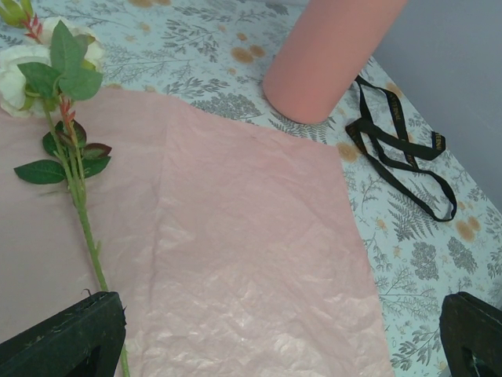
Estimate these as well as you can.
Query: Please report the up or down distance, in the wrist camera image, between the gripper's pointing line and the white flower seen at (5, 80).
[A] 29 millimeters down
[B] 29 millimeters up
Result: [B]
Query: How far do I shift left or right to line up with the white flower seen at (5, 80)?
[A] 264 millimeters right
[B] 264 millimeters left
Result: [B]
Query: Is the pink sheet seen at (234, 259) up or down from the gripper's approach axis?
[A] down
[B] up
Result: [A]
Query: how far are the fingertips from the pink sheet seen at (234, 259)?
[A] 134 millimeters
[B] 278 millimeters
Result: [B]
